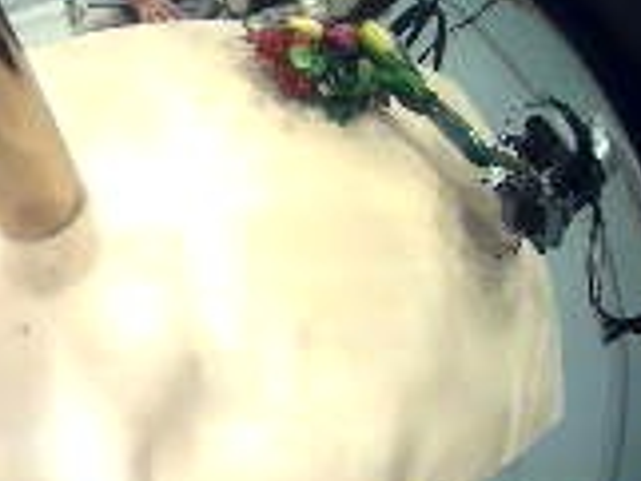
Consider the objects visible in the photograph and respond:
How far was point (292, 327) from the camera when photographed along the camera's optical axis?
0.297 metres

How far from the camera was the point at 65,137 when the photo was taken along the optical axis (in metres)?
0.275

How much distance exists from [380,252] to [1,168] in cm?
37.4

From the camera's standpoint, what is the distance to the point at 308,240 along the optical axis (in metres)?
0.346

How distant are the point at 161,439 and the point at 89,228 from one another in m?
0.222

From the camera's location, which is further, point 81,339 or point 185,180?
point 185,180

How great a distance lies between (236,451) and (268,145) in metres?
0.338

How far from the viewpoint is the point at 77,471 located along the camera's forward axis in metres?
0.141

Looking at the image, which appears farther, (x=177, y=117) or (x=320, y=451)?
(x=177, y=117)

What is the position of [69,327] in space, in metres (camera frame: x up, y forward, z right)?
(-0.064, 0.193, -0.213)

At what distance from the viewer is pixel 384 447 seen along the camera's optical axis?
30.5 cm

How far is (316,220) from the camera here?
1.190 feet

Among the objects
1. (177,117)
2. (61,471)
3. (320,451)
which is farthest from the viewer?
(177,117)

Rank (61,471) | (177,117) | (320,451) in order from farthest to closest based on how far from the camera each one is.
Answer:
(177,117), (320,451), (61,471)

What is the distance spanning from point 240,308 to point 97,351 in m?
0.143

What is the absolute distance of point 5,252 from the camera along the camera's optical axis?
19.0 centimetres

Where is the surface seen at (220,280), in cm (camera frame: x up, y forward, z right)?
(-3.5, 28.1, -9.1)

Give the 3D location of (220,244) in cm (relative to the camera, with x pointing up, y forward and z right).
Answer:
(-0.1, 29.7, -9.4)

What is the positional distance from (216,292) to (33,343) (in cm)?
18.6

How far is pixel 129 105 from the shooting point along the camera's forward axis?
0.328m

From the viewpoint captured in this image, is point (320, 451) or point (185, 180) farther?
point (185, 180)

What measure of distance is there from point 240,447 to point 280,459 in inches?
1.71

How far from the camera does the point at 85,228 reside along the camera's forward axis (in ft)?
0.786
